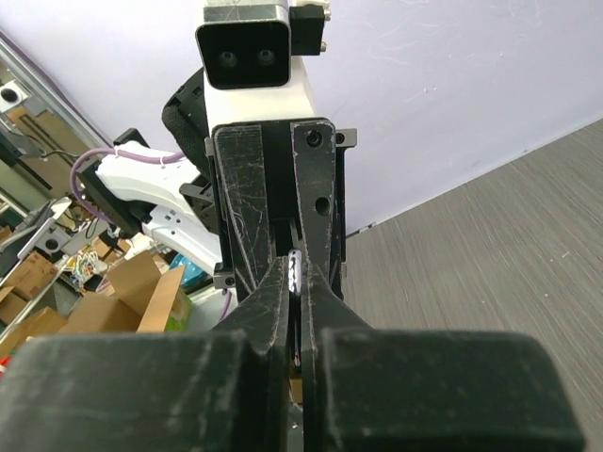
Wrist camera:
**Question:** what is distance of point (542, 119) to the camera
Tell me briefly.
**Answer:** Point (542, 119) is at a depth of 0.677 meters.

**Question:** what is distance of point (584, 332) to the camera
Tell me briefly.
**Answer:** Point (584, 332) is at a depth of 0.394 meters.

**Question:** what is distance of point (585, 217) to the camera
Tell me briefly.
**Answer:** Point (585, 217) is at a depth of 0.494 meters.

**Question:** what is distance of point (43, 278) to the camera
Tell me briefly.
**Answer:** Point (43, 278) is at a depth of 3.625 meters.

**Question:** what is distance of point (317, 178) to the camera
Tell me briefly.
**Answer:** Point (317, 178) is at a depth of 0.175 meters.

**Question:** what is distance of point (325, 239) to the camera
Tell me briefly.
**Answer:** Point (325, 239) is at a depth of 0.167 meters.

